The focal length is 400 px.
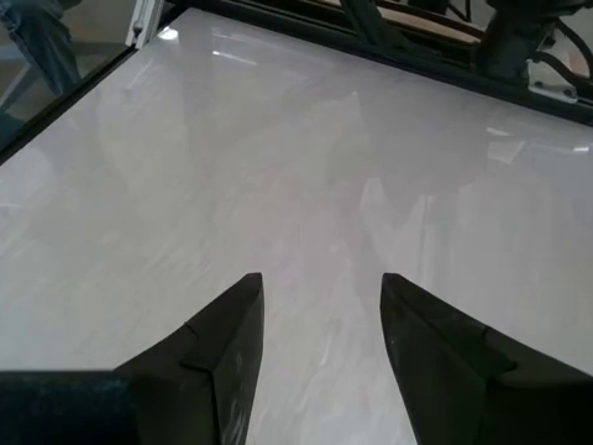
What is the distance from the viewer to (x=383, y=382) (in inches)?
9.30

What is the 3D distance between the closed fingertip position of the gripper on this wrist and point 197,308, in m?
0.159

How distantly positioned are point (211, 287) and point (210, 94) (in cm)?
21.0

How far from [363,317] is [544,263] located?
0.158 meters

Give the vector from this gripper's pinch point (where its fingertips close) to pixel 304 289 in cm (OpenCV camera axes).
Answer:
(-0.3, 2.6, 15.8)

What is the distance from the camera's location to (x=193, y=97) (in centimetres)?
37.8

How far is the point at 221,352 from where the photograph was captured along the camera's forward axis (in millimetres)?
65

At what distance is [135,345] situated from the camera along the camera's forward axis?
22.8 centimetres

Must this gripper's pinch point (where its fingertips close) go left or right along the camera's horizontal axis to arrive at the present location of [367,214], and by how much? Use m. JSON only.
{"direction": "right", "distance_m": 0.048}

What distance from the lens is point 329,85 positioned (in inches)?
16.61

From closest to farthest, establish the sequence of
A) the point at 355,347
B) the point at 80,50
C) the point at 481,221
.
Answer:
the point at 355,347 → the point at 481,221 → the point at 80,50

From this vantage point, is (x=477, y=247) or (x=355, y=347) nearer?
(x=355, y=347)

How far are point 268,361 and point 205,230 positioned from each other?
0.104 metres

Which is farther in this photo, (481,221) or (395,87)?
(395,87)

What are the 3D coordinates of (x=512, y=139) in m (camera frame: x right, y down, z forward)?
(0.217, -0.084, 0.408)

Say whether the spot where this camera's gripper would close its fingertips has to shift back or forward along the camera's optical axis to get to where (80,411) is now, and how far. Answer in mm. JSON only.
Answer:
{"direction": "back", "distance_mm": 74}

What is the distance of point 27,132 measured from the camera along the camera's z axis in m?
0.317

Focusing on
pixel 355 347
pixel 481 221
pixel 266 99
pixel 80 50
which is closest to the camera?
pixel 355 347

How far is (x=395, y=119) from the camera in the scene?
401 mm

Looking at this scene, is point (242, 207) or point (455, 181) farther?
point (455, 181)

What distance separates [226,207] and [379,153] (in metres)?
0.151

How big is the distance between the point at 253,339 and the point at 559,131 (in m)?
0.459

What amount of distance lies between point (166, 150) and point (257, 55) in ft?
0.585

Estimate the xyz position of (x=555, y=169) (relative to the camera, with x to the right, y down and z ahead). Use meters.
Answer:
(0.247, -0.050, 0.387)

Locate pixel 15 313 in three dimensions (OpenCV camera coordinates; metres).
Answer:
(-0.166, 0.054, 0.229)

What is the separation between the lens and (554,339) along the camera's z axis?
271 mm

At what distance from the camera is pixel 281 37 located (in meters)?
0.470
